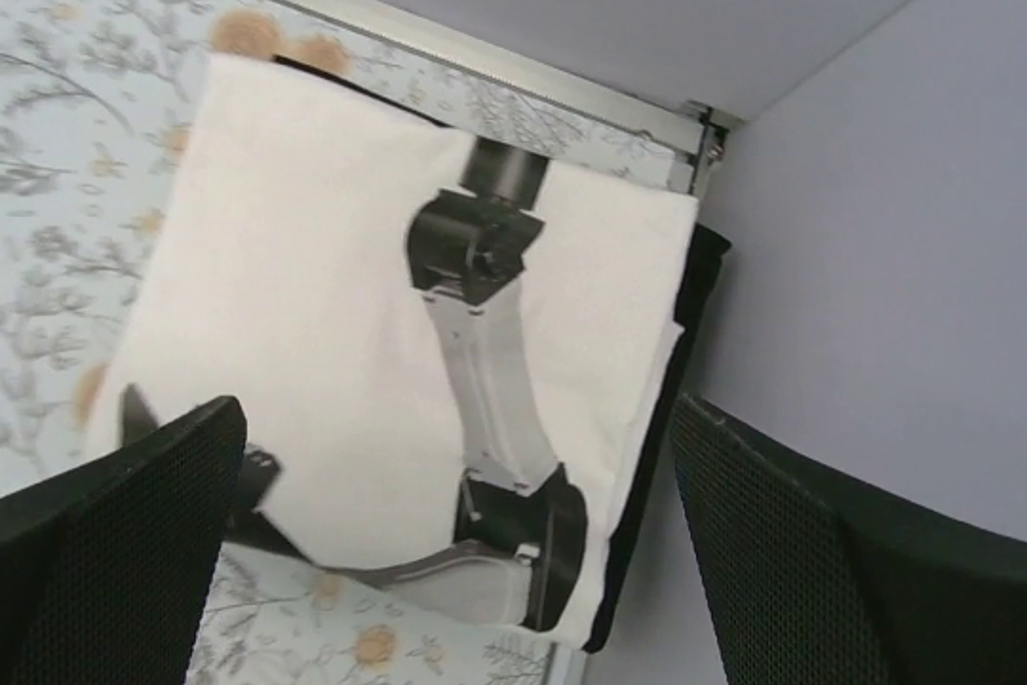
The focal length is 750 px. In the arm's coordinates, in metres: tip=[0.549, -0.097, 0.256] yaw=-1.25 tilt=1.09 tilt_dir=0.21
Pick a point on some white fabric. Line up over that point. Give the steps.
White fabric: at (278, 299)
Going straight down, the gripper lands at: (373, 445)
Error right in the picture ≈ -0.045 m
Error up in the picture ≈ 0.067 m
Picture right, in the arm's axes = (cos(yaw), sin(yaw)) = (cos(-1.25), sin(-1.25)) = (0.315, -0.949)
Picture up, in the arm's axes = (-sin(yaw), cos(yaw)) = (0.949, 0.315)
Move = error right * picture right + error up * picture up = -0.045 * (0.315, -0.949) + 0.067 * (0.949, 0.315) = (0.049, 0.064) m
New position = tip + move = (0.549, -0.097) + (0.049, 0.064) = (0.598, -0.033) m
Length of the move = sqrt(0.049^2 + 0.064^2) = 0.081 m
Lined up before moving (within 0.02 m)? 0.081 >= 0.02, so no
